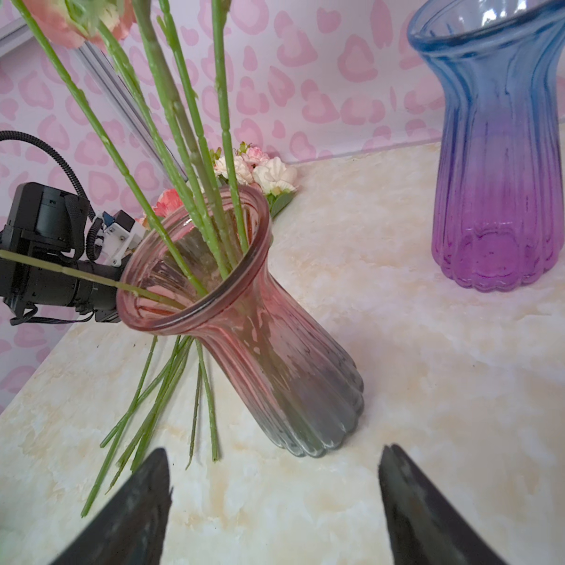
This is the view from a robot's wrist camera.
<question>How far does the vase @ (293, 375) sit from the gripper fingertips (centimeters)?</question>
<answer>12.8 centimeters</answer>
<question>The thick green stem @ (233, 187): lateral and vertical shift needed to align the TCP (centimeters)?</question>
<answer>2.0 centimeters left and 5.3 centimeters up</answer>
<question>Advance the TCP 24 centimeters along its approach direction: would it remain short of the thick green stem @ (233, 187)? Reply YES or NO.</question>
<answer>NO</answer>
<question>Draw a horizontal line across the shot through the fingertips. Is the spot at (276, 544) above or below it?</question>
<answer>below</answer>
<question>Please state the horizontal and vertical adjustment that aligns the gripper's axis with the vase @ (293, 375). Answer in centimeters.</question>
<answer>1.6 centimeters right and 6.6 centimeters down</answer>
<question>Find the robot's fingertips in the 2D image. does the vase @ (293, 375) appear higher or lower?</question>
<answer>higher</answer>
